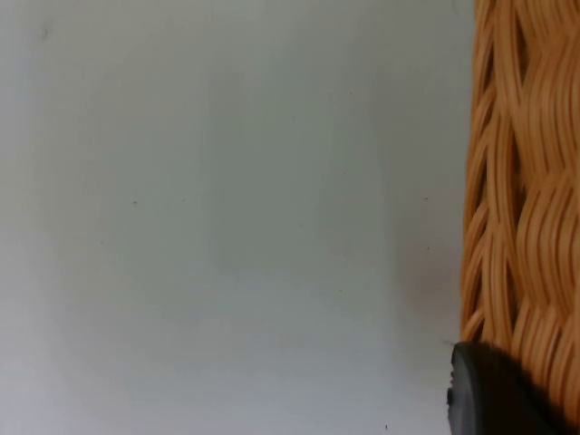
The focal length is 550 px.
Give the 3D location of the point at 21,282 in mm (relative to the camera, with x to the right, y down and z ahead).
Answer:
(-101, 20, 208)

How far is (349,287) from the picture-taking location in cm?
25.9

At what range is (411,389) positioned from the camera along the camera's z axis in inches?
10.79

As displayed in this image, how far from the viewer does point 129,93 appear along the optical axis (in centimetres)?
22.0

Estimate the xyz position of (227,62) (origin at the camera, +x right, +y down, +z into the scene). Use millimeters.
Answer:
(-28, -69, 234)

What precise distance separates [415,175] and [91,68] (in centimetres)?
15.2

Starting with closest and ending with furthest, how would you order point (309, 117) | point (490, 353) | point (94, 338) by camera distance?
point (490, 353) → point (94, 338) → point (309, 117)

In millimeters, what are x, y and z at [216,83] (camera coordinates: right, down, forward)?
(-32, -60, 233)

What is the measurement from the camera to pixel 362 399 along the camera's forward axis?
26.4cm

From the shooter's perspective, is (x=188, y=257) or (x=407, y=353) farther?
(x=407, y=353)

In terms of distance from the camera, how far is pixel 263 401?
245mm

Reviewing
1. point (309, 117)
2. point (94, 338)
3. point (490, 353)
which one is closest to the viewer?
point (490, 353)

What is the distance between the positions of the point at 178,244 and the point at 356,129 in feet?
0.320

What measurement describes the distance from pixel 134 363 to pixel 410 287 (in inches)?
5.21

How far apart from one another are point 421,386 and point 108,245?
0.164m

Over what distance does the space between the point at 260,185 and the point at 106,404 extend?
10.8 centimetres

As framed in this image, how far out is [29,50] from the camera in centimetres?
20.6

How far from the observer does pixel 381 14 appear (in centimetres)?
26.1

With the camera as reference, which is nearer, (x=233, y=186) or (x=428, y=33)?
(x=233, y=186)

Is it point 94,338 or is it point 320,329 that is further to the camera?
point 320,329

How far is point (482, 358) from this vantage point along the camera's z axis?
13.1 cm

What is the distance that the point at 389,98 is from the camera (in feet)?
0.867

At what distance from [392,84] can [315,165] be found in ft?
0.183
